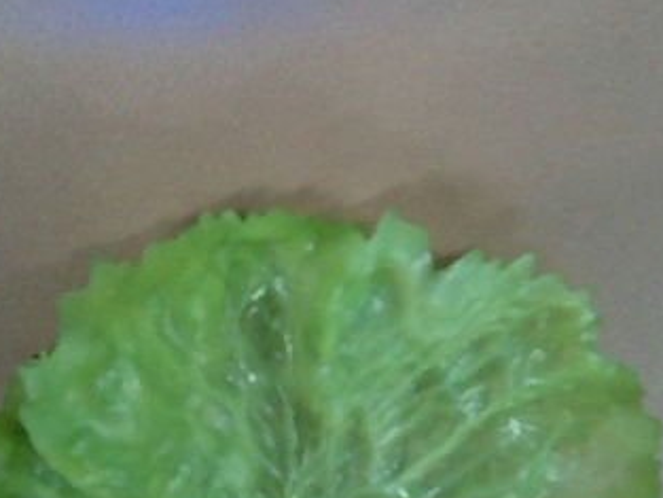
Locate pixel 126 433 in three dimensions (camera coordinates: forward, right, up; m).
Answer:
(0.127, -0.033, -0.029)

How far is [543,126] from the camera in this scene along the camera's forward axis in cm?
12.8

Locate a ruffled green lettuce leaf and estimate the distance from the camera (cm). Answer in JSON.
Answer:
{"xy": [318, 437], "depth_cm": 13.1}

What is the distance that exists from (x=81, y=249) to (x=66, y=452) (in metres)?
0.033

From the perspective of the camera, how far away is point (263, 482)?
13.1cm

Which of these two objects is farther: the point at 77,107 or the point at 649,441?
the point at 649,441

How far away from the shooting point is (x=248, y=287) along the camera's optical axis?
0.127 metres

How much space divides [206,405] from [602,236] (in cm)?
7.0

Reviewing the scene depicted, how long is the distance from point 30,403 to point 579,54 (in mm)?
98

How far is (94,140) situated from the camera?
11.8 centimetres

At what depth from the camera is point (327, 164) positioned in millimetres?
126

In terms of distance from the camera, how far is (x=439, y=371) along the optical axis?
0.136 metres

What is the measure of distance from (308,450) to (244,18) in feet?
0.217

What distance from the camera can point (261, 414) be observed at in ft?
0.425

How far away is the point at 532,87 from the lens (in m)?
0.125

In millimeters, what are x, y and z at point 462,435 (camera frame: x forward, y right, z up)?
(137, 22, -32)

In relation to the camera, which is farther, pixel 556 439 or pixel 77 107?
pixel 556 439
